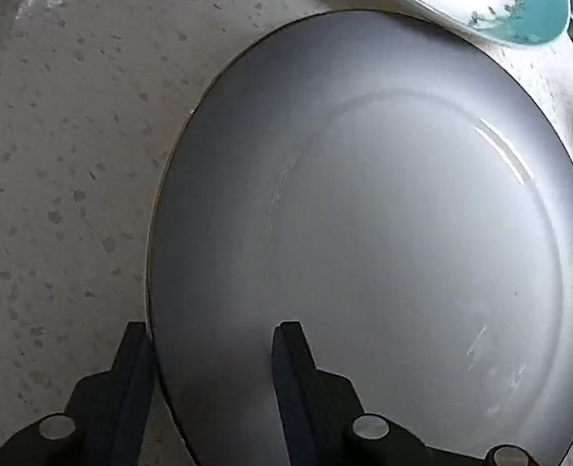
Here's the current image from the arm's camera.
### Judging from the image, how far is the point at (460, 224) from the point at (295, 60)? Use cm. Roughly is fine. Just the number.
8

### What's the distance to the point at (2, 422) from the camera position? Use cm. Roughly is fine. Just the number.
10

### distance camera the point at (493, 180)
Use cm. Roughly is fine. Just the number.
18

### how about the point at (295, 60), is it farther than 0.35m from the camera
no

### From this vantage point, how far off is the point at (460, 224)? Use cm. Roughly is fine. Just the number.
17

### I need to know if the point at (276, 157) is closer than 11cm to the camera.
no

